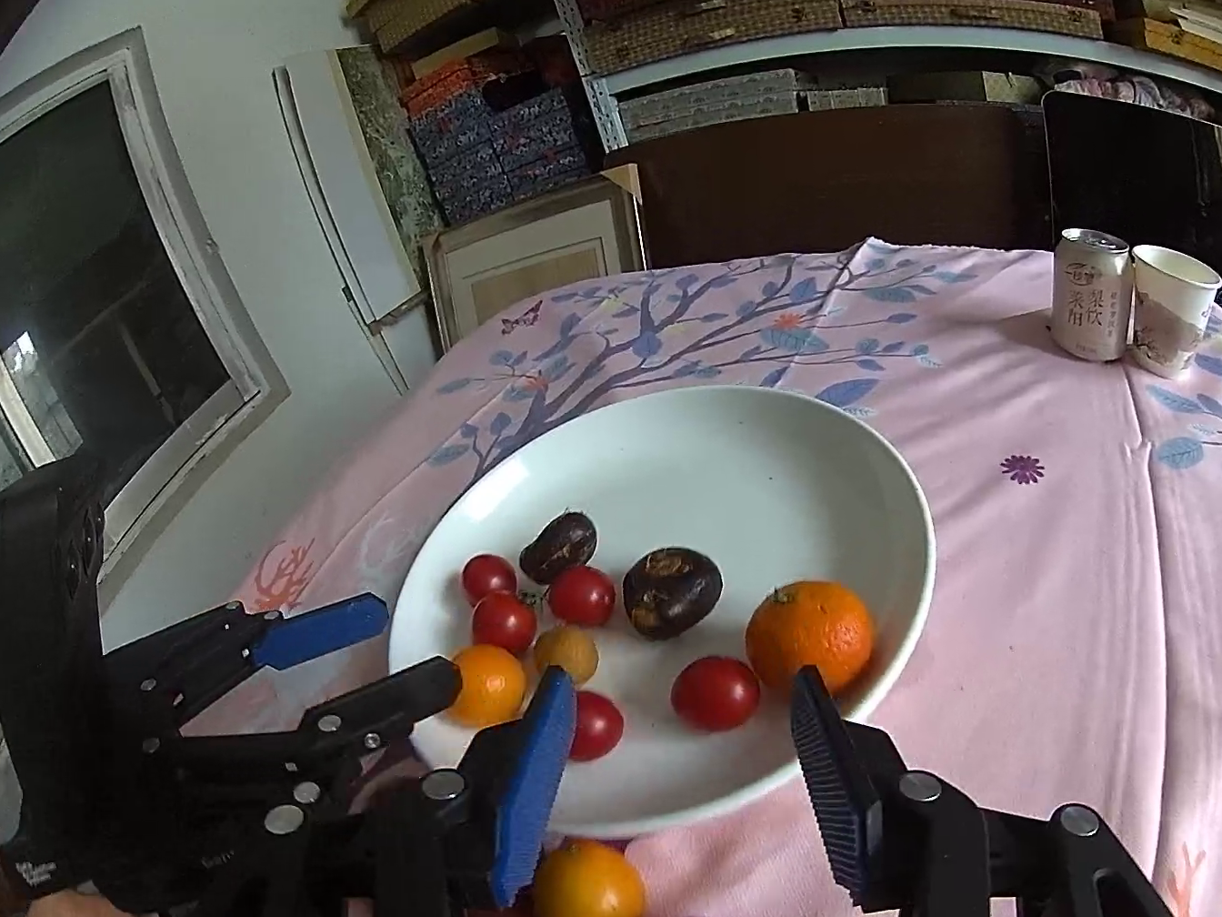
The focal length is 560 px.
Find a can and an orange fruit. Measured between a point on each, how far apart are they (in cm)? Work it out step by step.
Can: pixel (1092, 265), depth ≈ 27.6 cm
Orange fruit: pixel (815, 622), depth ≈ 18.4 cm
Difference in the image plane ≈ 32.2 cm
Depth difference = 27.6 - 18.4 = 9.2 cm
Distance = √(difference in the image plane² + depth difference²) = √(32.2² + 9.2²) = 33.5 cm
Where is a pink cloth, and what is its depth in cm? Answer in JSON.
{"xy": [1123, 680], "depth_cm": 17.1}
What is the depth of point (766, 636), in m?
0.190
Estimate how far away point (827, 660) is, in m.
0.180
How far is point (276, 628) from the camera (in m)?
0.168
